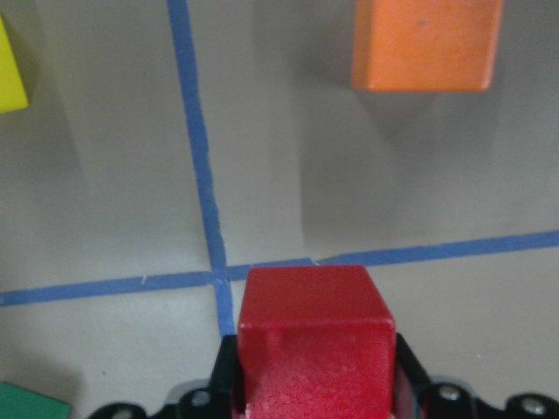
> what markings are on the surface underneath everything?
blue lines that cross each other
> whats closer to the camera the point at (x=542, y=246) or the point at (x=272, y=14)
Going with the point at (x=272, y=14).
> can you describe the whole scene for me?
a black gripper at the bottom of the view has a red block between its jaws, over a grey surface marked with blue lines. there's an orange block near the top right, and bits of a yellow object and a green object show at the left edge.
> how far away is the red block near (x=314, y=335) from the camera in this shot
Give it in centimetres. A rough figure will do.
12 centimetres.
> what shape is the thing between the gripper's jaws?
it's a boxy block with flat sides and slightly rounded edges.
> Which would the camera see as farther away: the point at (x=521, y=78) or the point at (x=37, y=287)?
That's the point at (x=37, y=287).
